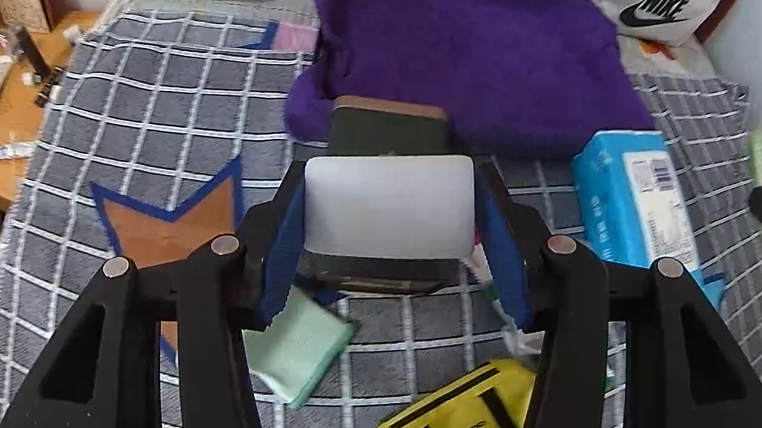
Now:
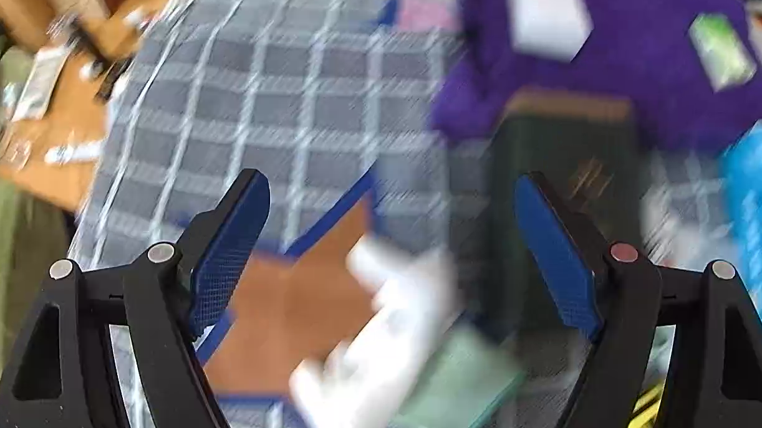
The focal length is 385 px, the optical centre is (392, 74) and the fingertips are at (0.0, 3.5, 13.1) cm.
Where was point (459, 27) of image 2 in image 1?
[316, 44]
